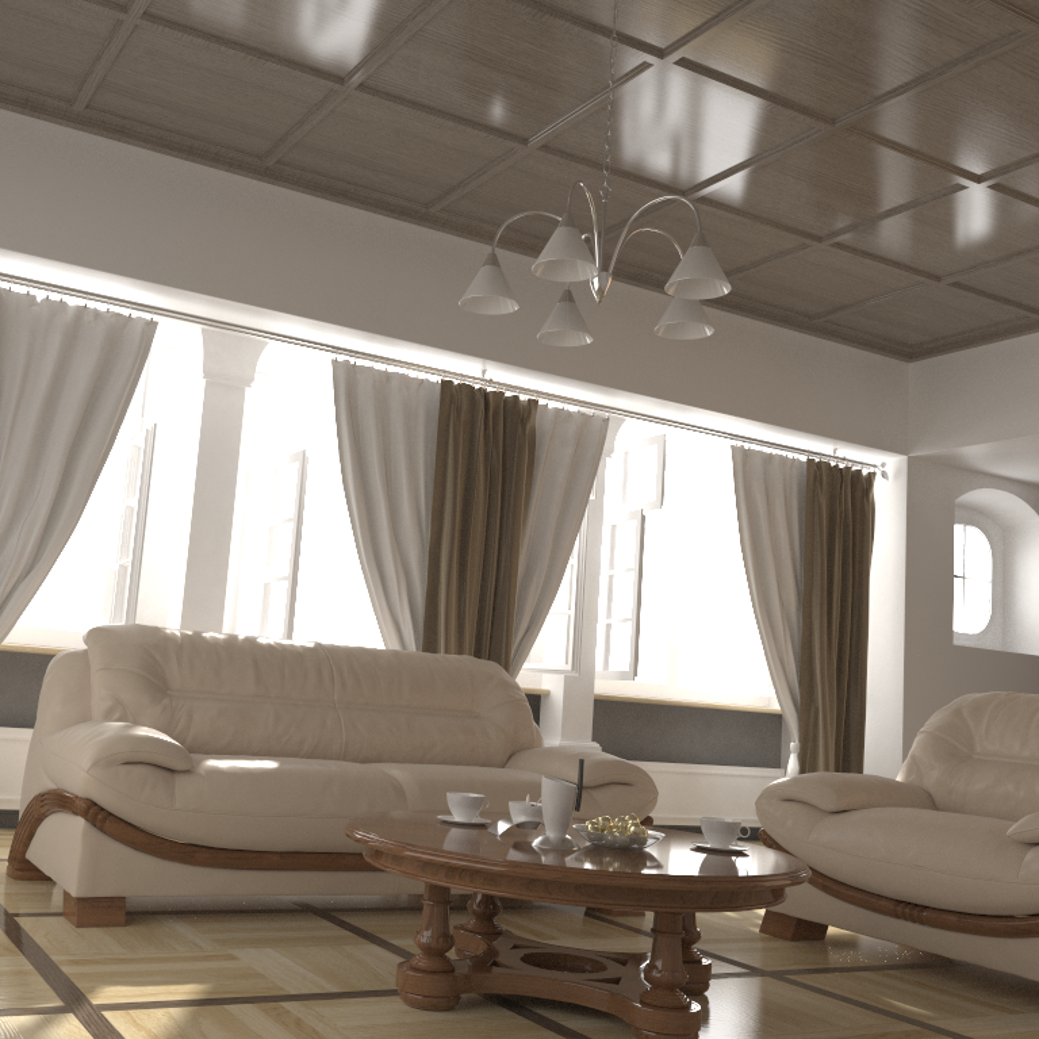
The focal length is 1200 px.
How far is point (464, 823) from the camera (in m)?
3.249
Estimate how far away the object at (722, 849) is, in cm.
309.6
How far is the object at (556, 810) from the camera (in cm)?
289.7
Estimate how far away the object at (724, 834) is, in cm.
309.6
